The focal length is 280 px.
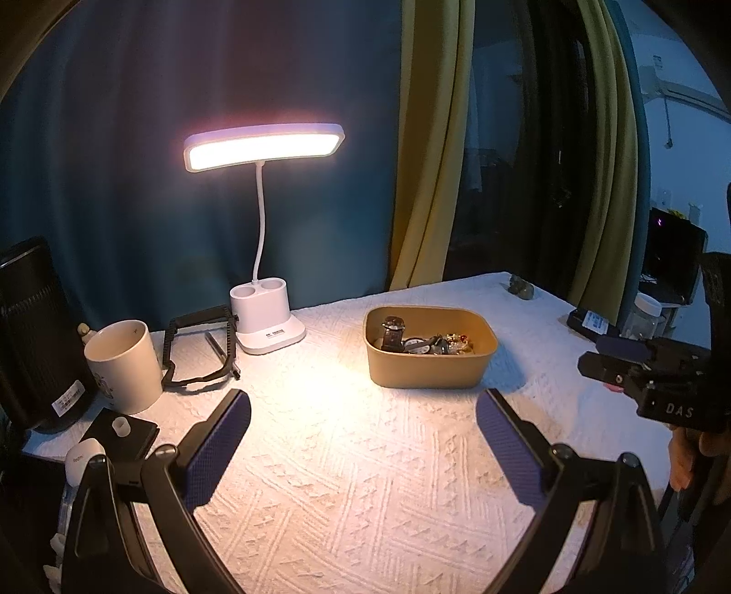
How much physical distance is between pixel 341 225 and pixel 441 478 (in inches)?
16.16

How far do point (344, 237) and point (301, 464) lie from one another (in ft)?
1.24

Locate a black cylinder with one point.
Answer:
(32, 329)

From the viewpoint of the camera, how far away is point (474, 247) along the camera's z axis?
43.65 inches

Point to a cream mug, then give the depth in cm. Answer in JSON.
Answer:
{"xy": [124, 366], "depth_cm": 22.2}

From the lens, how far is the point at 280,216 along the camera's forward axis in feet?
1.38

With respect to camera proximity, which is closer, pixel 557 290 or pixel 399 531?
pixel 399 531

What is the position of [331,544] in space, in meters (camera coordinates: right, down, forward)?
(-0.023, 0.179, 0.160)

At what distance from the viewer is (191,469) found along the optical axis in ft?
0.20

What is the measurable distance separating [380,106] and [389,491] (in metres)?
0.56

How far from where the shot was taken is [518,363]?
14.39 inches

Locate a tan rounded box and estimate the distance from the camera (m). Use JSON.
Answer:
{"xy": [430, 366], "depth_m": 0.305}

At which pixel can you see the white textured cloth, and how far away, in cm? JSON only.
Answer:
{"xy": [347, 466], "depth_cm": 23.1}

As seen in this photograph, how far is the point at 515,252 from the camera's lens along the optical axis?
1139 mm

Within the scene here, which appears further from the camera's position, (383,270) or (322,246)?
(383,270)

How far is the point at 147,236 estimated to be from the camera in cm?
33.7

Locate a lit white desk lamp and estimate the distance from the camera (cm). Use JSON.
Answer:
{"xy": [267, 329], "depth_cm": 41.8}

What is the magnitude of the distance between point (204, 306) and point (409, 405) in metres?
0.37

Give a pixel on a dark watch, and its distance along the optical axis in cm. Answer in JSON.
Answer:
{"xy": [393, 331], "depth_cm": 31.9}

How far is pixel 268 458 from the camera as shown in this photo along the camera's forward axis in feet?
0.76

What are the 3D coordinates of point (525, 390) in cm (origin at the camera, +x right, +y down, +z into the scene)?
(21.5, 10.4, 31.5)

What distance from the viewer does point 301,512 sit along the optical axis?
0.18 metres

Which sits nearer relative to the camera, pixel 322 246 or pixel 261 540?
pixel 261 540
